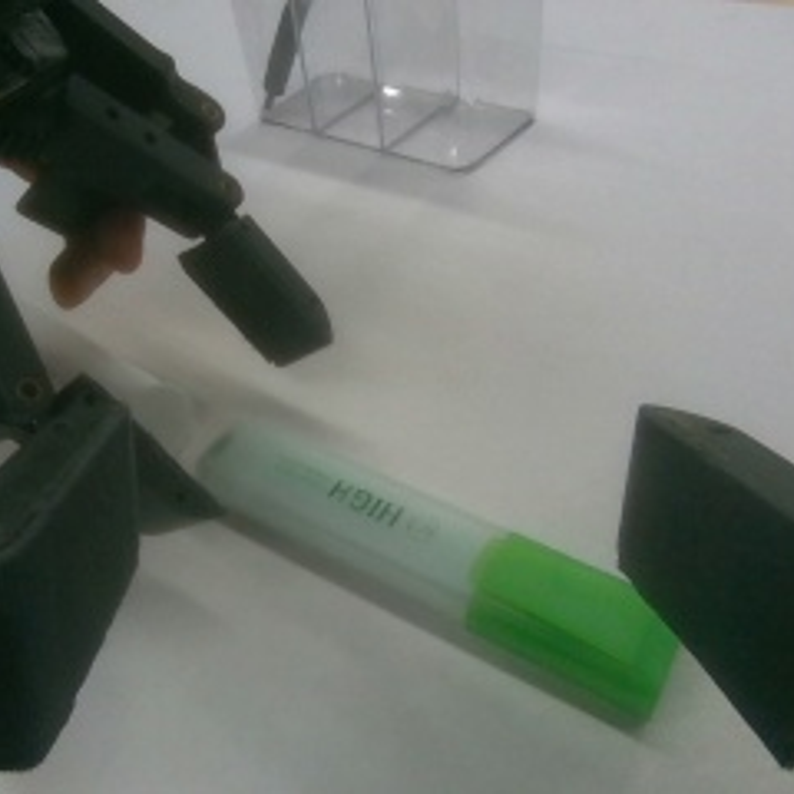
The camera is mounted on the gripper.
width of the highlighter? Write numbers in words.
twenty-seven millimetres
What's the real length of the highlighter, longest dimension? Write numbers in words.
one hundred eighteen millimetres
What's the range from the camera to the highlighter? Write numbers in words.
one hundred sixty-six millimetres
